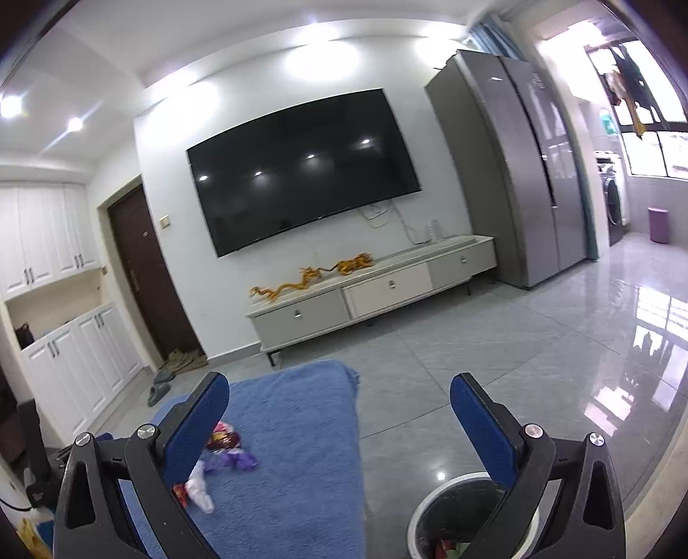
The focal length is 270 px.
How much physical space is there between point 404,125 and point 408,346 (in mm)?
1644

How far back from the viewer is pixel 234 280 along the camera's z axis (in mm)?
1878

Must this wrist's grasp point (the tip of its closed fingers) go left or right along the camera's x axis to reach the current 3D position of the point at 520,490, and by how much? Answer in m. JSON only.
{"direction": "right", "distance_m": 0.044}

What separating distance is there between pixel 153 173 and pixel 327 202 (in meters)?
1.475

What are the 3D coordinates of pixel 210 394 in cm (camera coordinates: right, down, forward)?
(-5.2, 3.8, 9.3)

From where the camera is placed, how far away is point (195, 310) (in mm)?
1917

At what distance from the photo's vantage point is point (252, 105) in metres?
1.526

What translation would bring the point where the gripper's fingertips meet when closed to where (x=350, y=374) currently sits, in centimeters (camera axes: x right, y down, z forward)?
(2.4, 14.2, 48.6)

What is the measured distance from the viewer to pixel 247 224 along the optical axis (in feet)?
5.637

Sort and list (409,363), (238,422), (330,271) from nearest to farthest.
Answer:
(238,422) < (409,363) < (330,271)

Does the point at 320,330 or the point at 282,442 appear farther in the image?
the point at 320,330

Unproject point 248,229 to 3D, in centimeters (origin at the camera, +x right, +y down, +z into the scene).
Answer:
(-63.4, -49.2, 172.9)

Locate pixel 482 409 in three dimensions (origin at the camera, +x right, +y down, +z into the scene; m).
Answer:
(0.052, 0.040, 0.080)

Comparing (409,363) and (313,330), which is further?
(313,330)

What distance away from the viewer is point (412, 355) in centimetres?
137.1

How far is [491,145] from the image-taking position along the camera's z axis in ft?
4.252

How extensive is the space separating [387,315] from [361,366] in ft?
2.079

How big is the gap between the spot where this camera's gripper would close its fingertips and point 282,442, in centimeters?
36.9

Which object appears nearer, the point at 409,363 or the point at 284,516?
the point at 284,516

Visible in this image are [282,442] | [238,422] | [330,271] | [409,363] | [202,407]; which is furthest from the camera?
[330,271]

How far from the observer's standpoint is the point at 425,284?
1.743 m

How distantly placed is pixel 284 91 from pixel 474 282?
2154 millimetres

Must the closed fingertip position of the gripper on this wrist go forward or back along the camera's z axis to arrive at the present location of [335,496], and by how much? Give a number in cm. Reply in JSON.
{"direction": "forward", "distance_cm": 15.2}

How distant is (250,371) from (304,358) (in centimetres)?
43.0

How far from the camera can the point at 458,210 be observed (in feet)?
6.282

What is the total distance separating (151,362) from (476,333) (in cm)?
316.5

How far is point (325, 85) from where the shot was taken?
1541mm
